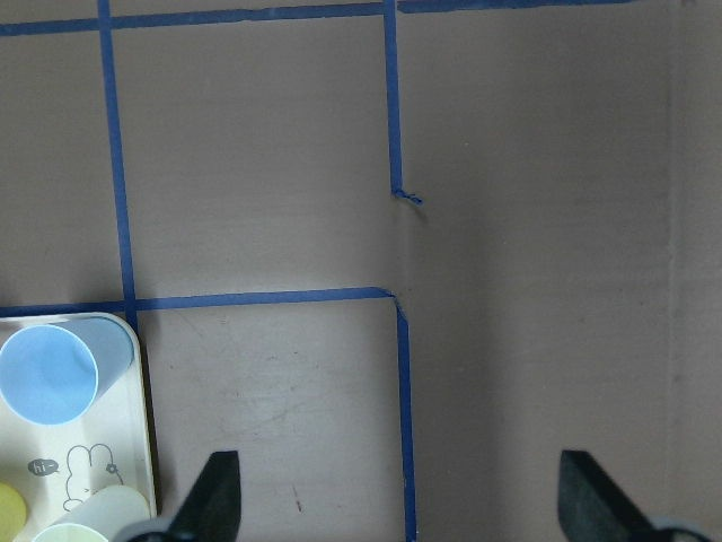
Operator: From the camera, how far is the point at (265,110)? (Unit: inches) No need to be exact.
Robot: 18
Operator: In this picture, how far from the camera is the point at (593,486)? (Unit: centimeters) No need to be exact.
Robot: 12
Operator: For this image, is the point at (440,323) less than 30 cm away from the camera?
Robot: No
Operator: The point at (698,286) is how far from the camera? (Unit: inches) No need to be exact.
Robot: 18
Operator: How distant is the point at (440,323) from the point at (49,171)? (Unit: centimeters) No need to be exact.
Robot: 36
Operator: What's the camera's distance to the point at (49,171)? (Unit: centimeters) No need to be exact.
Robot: 45
